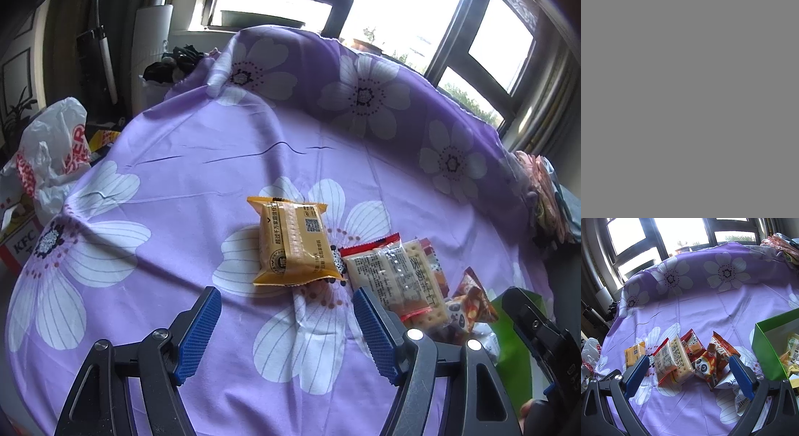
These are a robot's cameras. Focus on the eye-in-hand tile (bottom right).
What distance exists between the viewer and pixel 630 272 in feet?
3.355

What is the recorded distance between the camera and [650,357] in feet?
0.875

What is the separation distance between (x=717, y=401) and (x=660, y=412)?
0.368 ft

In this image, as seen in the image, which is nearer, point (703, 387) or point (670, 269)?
point (703, 387)

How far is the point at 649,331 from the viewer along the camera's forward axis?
347 mm

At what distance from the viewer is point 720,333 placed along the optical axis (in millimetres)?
256

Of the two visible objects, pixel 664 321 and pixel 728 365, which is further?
pixel 664 321

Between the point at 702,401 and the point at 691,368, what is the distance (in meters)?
0.068

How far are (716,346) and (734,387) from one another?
75 mm

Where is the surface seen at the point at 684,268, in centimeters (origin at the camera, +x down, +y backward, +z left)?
(-30.2, -47.4, 3.0)

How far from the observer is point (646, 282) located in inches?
20.09

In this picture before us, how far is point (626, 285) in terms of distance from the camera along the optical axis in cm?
54.5

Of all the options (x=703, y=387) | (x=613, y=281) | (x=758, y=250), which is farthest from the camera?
(x=613, y=281)

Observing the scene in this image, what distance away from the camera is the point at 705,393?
0.523 ft

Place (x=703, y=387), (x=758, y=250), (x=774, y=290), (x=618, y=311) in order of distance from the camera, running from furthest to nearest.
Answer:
1. (x=618, y=311)
2. (x=758, y=250)
3. (x=774, y=290)
4. (x=703, y=387)

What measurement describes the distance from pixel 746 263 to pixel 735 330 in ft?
1.322

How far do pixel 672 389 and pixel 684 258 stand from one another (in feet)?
1.822

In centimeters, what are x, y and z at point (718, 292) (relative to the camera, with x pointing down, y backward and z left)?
(-15.1, -41.6, -12.1)

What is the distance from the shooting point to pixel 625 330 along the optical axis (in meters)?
0.402

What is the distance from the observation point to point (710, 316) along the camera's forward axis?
312 mm

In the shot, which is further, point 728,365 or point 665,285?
point 665,285

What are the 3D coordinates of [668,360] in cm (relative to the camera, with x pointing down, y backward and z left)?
(6.9, -20.1, 4.4)

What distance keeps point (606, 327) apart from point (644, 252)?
1.038 m
